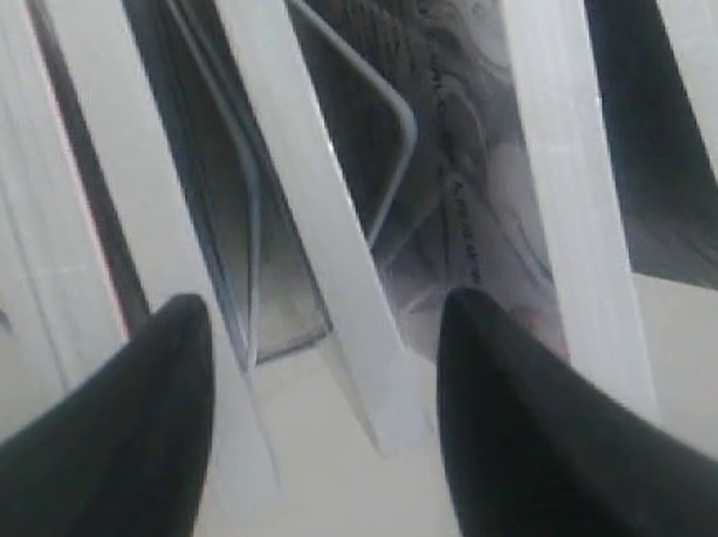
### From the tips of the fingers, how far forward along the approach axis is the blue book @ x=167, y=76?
It's 23.5 cm.

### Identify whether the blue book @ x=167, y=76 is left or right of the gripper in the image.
Looks like left.

